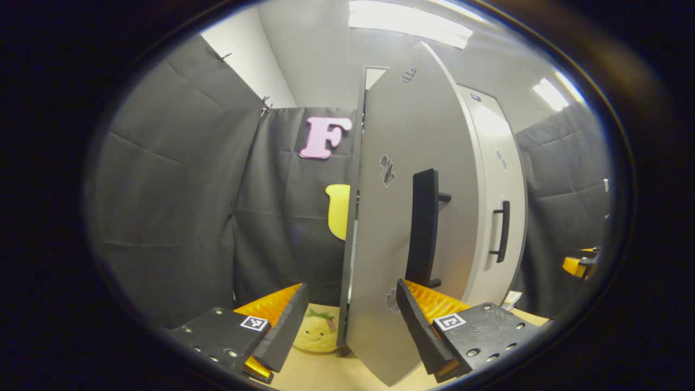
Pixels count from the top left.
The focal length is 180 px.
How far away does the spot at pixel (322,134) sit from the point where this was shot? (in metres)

roughly 1.040 m

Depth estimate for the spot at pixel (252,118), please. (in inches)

roughly 37.0 in

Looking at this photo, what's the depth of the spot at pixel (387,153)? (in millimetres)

roughly 284 mm

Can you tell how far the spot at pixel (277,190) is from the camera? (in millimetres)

roughly 915 mm

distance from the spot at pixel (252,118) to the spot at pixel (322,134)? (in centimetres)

roughly 51.9 cm

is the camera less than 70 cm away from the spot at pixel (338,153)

nope

